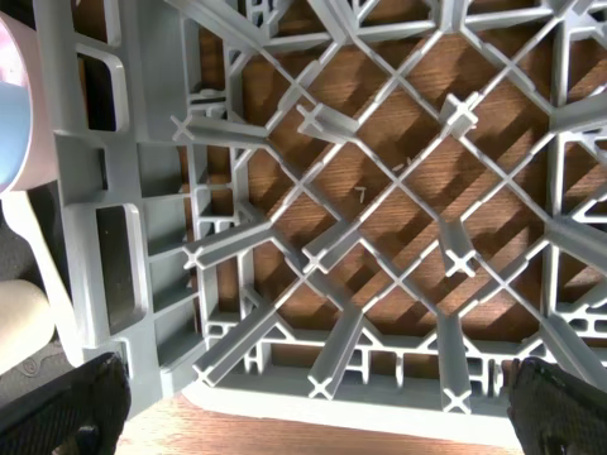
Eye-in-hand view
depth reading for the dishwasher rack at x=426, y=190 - 23.1 cm.
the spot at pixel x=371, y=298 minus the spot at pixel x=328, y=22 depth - 4.4 cm.
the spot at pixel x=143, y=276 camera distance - 21.9 cm.
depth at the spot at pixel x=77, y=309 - 18.7 cm.
